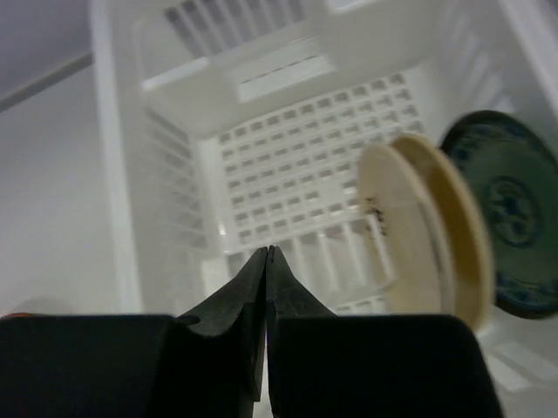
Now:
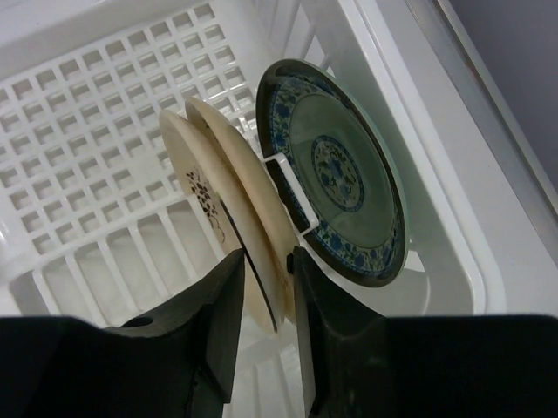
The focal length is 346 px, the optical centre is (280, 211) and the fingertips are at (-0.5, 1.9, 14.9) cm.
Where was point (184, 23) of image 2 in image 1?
[377, 88]
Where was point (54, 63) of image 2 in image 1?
[280, 111]
